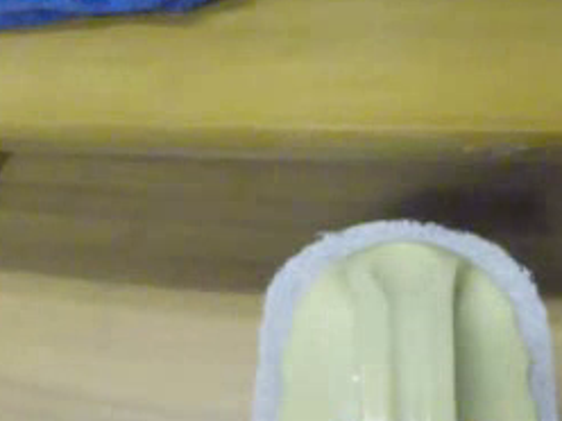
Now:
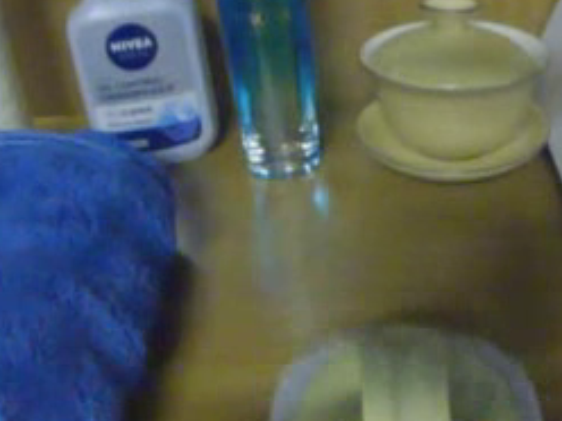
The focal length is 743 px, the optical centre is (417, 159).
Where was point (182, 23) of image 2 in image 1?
out of view
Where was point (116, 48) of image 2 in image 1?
out of view
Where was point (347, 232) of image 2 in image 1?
out of view
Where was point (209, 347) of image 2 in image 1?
out of view
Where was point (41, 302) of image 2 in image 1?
out of view
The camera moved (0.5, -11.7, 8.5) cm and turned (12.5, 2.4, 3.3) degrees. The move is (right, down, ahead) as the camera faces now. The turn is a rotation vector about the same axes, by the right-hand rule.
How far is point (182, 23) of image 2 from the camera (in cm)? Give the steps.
Match in image 1: out of view, so can't triangulate
Estimated depth: about 31.5 cm
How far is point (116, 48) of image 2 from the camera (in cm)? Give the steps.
Match in image 1: out of view, so can't triangulate
Estimated depth: about 30.9 cm
